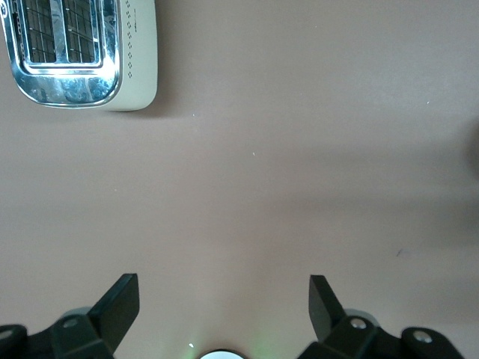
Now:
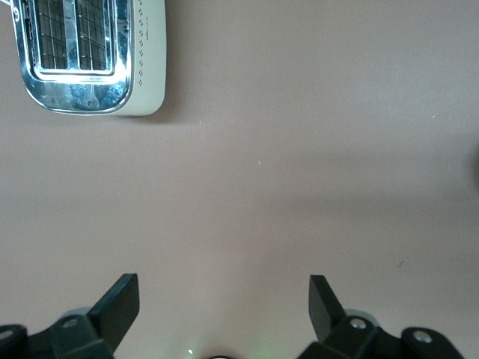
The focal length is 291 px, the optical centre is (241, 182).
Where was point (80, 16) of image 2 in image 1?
[67, 9]
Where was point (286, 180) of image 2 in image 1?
[281, 171]
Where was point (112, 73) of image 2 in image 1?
[101, 65]
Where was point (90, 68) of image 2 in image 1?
[80, 61]
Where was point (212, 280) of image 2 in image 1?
[211, 273]
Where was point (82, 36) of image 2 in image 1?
[70, 29]
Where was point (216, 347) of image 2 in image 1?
[217, 341]
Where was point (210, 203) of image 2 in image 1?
[206, 196]
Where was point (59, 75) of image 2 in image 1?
[48, 69]
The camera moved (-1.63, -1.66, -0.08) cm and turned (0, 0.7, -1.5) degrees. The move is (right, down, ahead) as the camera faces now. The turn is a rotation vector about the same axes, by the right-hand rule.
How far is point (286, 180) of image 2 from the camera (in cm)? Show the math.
Match in image 1: (281, 171)
Lens distortion: small
Corrected for the turn = (281, 171) rotated by (0, -0.7, 1.5) degrees = (278, 172)
Disparity in x = 278 - 286 = -8 px, too small to triangulate
Depth by eye ≈ 58.7 cm
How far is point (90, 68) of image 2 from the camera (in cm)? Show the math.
Match in image 1: (80, 61)
Lens distortion: small
Corrected for the turn = (80, 61) rotated by (0, -0.7, 1.5) degrees = (79, 56)
Disparity in y = 56 - 68 = -12 px
Pixels from centre = 56 - 182 = -126 px
Depth = (focal length · move down - pixels from centre · move ahead) / disparity = (291 · (-1.66) - (-126) · (-0.08)) / (-12) = (-483.06 - 10.08) / (-12) = -493.14 / (-12) = 41.1 cm
